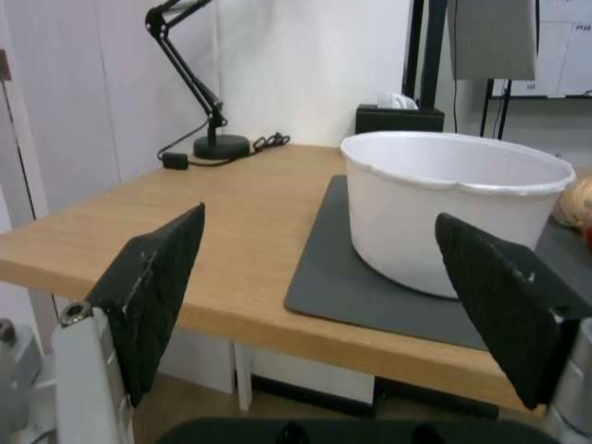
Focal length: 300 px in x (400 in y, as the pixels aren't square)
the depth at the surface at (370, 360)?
~0.261 m
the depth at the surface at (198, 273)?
~0.342 m
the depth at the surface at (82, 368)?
~0.063 m
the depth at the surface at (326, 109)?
~0.859 m
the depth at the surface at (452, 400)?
~1.110 m
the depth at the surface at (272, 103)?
~0.898 m
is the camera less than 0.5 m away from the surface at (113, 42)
Nope
